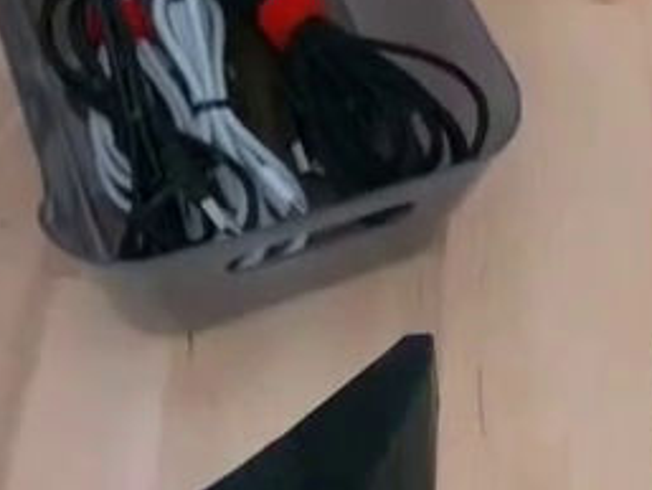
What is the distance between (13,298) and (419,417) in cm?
23.7

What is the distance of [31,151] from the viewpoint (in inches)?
12.47

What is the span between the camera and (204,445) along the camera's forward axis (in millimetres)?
277

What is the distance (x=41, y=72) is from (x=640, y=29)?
0.828ft

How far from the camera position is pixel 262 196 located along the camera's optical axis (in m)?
0.283

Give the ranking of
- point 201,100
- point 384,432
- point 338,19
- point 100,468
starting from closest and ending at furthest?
point 384,432, point 100,468, point 201,100, point 338,19

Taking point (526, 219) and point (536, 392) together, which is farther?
point (526, 219)

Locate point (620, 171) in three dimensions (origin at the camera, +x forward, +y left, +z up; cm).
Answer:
(32.9, -12.3, 3.1)

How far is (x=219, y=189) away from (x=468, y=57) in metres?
0.092

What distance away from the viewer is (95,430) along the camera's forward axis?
27.7cm

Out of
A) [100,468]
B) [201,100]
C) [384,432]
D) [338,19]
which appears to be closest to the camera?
[384,432]

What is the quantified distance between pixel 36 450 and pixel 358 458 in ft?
0.743

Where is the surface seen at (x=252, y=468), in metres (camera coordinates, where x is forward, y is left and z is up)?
(0.071, 0.006, -0.018)

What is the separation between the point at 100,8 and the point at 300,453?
25.6 cm

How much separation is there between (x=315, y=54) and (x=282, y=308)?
0.290 ft

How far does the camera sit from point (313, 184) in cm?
28.9

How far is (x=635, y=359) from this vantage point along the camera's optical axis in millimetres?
296

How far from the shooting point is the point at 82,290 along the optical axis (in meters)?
0.296

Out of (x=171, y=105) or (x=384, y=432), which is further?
(x=171, y=105)

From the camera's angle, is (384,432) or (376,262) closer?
(384,432)

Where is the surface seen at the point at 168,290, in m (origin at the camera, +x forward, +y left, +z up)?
(0.263, 0.046, -0.014)

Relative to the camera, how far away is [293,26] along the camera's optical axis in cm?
29.2

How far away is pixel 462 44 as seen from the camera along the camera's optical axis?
265 millimetres
